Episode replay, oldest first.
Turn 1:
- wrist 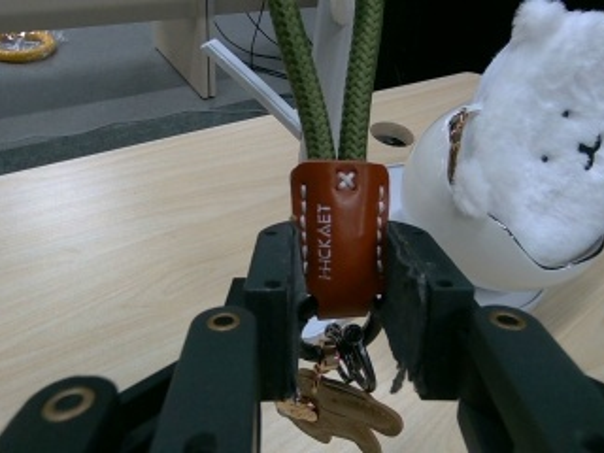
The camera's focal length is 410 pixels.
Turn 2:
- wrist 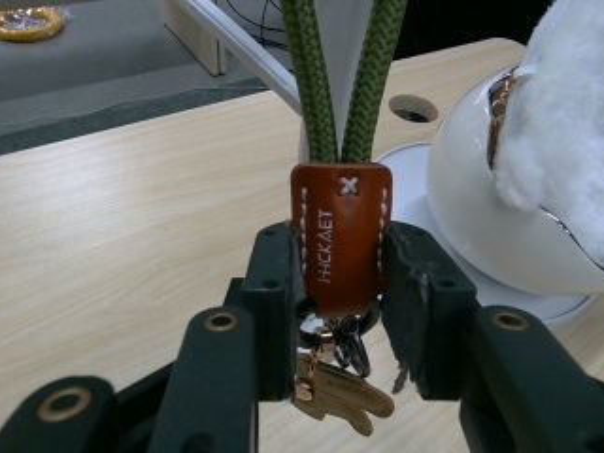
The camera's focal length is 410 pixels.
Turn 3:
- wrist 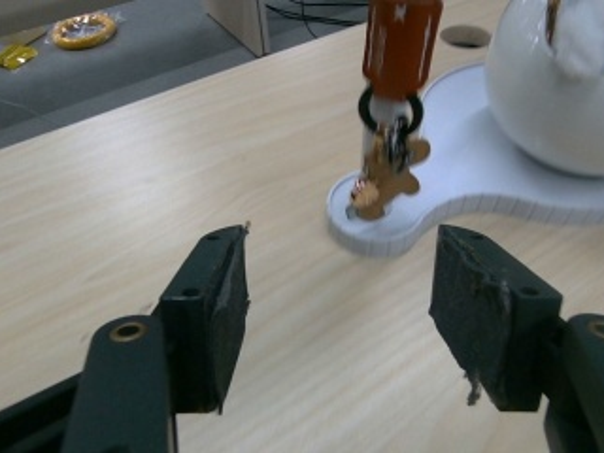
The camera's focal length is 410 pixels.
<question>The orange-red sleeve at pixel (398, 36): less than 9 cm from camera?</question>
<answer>No</answer>
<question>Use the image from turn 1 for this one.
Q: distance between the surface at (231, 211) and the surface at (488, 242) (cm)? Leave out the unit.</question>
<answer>19.0</answer>
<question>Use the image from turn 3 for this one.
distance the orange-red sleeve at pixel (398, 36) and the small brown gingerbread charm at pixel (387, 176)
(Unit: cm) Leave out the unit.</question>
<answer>7.0</answer>
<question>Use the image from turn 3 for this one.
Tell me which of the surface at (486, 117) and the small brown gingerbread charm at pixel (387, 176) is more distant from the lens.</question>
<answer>surface at (486, 117)</answer>
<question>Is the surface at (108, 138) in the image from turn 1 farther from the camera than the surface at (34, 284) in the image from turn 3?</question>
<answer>Yes</answer>
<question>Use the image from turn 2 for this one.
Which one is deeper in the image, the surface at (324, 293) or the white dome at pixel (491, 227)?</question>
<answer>white dome at pixel (491, 227)</answer>
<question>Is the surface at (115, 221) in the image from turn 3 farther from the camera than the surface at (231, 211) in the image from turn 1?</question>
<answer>No</answer>
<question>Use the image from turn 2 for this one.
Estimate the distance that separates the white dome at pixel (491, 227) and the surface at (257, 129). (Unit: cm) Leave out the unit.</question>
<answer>21.4</answer>
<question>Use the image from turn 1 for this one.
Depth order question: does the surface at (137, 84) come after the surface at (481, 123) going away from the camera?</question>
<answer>Yes</answer>
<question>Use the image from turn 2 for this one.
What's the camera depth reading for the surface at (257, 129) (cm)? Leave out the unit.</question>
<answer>34.5</answer>
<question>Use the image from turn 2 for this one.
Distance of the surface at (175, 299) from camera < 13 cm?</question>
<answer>No</answer>
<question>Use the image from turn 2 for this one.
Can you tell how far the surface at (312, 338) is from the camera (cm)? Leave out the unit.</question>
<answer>9.3</answer>
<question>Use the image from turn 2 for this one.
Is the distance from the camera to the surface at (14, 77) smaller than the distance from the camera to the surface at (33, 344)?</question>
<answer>No</answer>
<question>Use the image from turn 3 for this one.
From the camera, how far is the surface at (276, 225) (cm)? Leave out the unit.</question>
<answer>25.4</answer>
